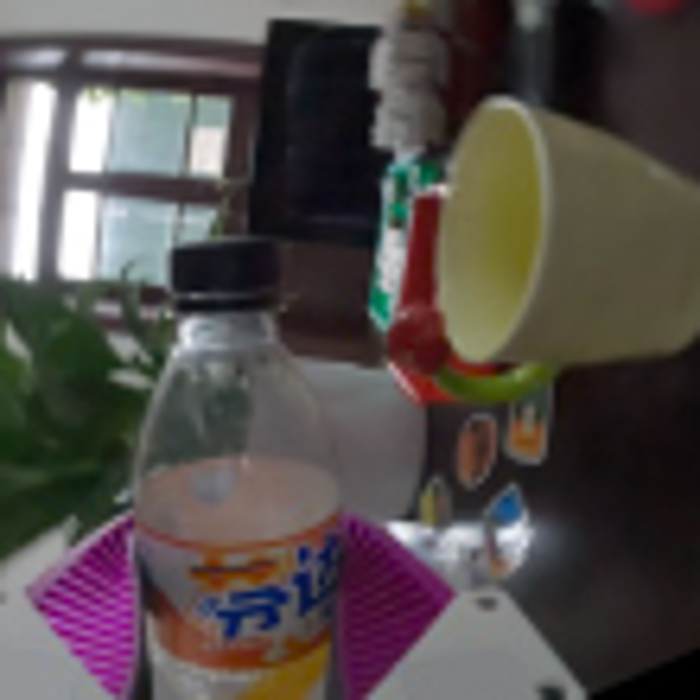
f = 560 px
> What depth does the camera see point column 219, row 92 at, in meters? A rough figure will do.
roughly 3.08 meters
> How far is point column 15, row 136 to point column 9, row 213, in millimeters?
roughly 532 millimeters
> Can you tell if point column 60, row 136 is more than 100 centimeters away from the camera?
yes
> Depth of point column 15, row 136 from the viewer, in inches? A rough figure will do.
roughly 118 inches
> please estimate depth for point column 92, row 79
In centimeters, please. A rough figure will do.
roughly 294 centimeters
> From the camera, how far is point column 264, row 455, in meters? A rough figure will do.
roughly 0.11 meters
